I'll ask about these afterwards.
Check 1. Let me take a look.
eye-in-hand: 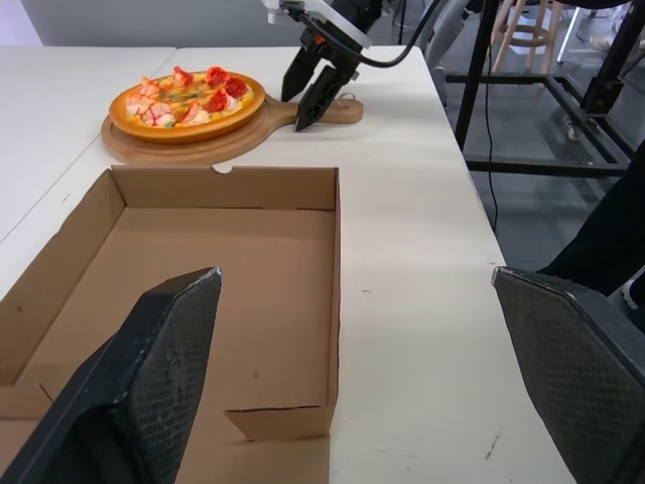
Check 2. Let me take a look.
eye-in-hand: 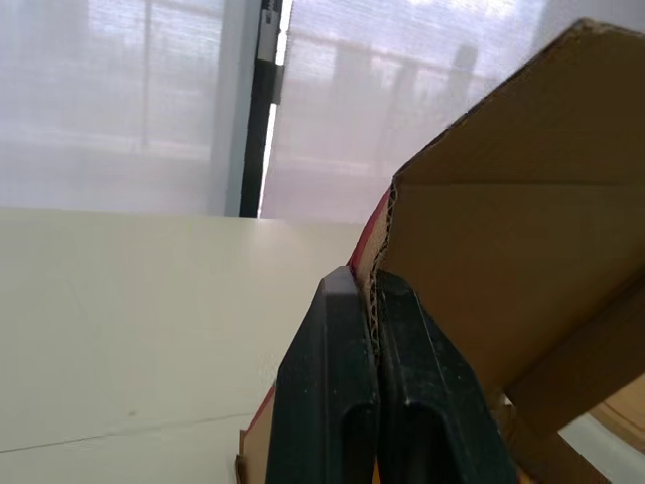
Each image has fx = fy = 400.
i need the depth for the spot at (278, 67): Roughly 75 cm
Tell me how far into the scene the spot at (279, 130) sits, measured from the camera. Roughly 81 cm
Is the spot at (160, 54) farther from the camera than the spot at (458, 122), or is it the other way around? The spot at (160, 54)
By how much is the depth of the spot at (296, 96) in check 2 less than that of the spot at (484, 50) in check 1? 22 cm
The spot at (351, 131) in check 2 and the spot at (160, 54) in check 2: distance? Roughly 40 cm
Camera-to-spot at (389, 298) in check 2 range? Roughly 7 cm
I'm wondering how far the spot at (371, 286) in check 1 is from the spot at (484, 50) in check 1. Roughly 96 cm
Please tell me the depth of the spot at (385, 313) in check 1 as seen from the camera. Roughly 28 cm
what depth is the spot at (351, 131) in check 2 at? Roughly 86 cm
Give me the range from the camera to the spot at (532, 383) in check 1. Roughly 8 cm
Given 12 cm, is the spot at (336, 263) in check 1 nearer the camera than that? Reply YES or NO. NO
